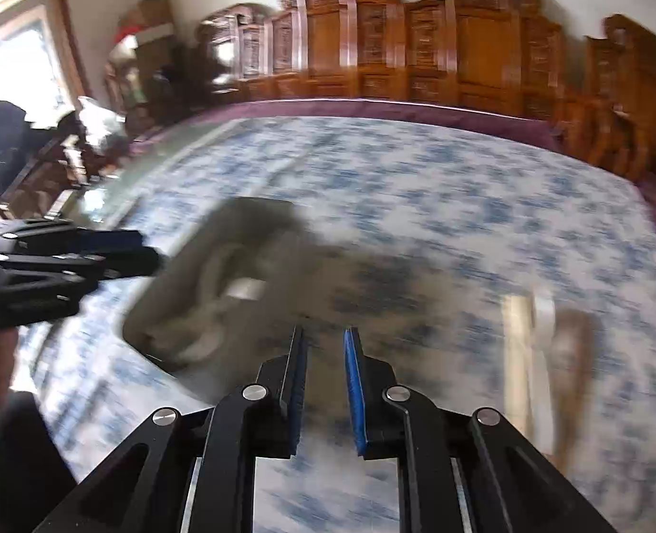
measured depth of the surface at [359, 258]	311 millimeters
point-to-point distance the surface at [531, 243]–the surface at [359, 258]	213 millimeters
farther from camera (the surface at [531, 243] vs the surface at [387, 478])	the surface at [531, 243]
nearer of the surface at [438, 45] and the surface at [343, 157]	the surface at [343, 157]
